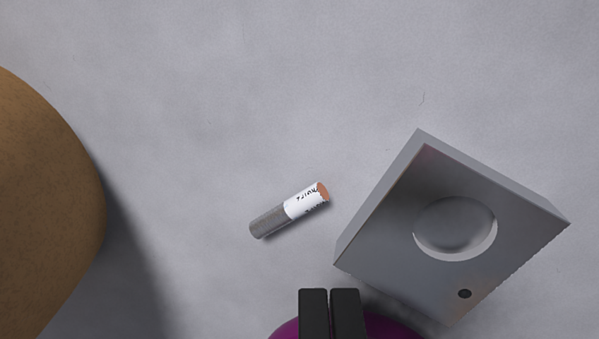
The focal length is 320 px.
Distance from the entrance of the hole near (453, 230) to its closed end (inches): 0.2
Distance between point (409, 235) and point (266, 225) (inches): 2.6
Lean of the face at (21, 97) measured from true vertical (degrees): 18
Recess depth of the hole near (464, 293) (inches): 0.2
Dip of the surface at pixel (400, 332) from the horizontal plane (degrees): 80
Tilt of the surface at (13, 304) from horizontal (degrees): 86
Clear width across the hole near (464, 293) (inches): 0.2
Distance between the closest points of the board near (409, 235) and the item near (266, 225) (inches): 0.6
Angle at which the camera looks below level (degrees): 63
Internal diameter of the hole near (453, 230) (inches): 1.2
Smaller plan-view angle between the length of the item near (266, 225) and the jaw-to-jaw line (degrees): 37
